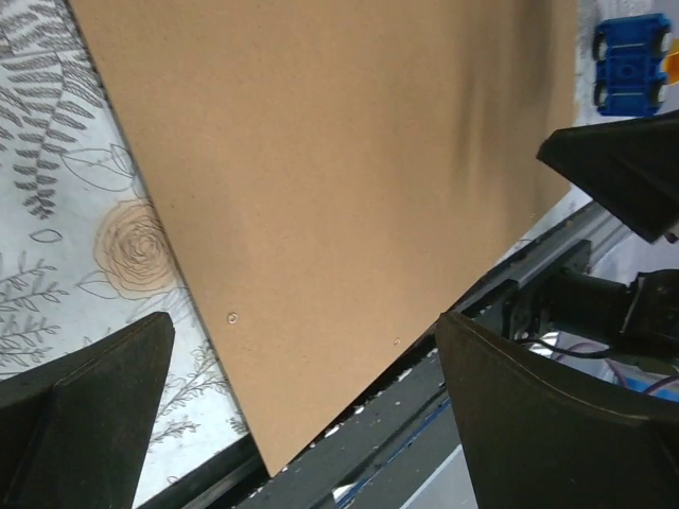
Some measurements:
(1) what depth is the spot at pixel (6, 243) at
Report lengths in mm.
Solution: 141
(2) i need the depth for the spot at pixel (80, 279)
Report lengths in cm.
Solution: 15.9
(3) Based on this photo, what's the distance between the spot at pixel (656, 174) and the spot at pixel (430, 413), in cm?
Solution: 23.0
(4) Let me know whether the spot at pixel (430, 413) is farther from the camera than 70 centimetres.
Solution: no
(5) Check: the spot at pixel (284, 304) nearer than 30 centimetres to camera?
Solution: yes
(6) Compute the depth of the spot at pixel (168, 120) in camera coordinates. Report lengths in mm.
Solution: 171
